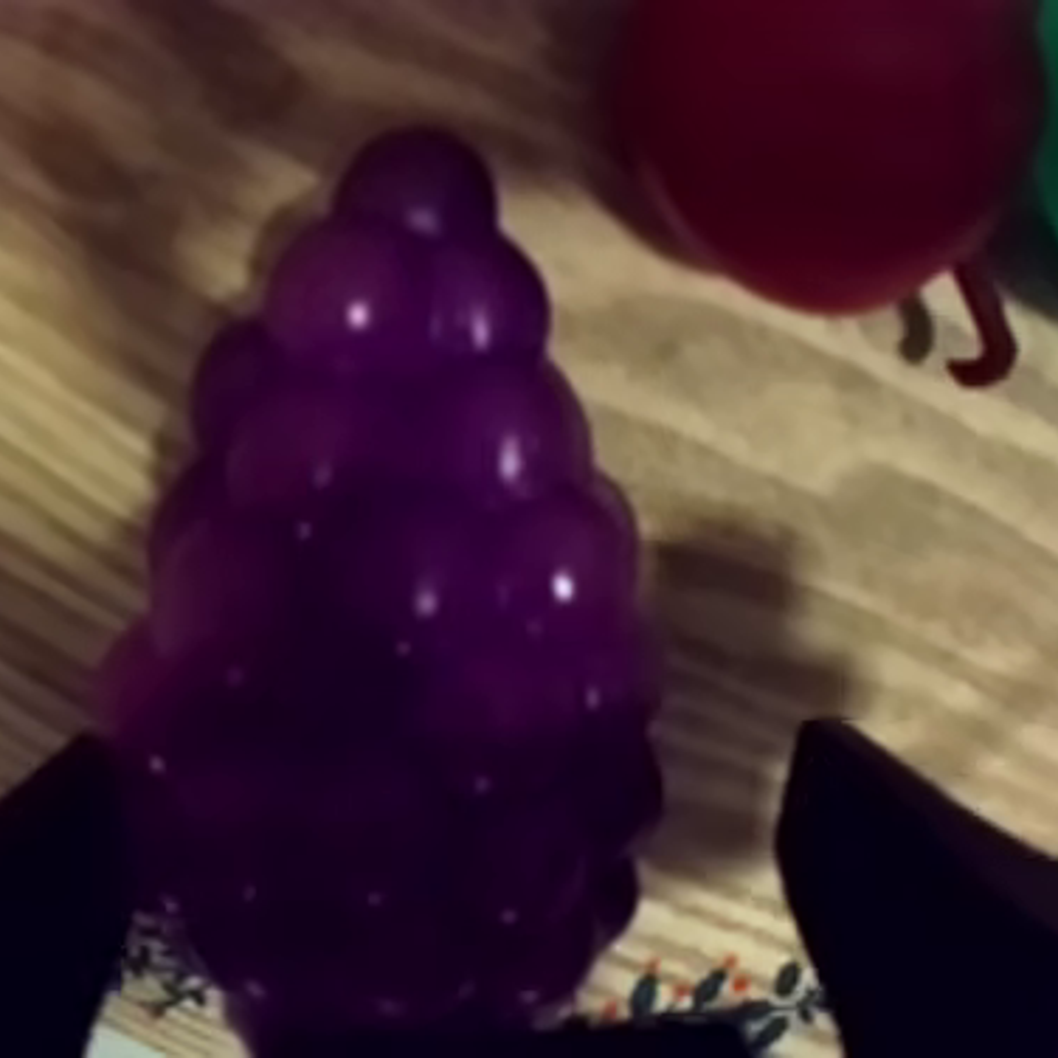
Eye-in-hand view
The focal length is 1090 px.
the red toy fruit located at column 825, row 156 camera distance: 101 millimetres.
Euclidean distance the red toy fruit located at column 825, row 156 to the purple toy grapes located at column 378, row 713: 73 millimetres.
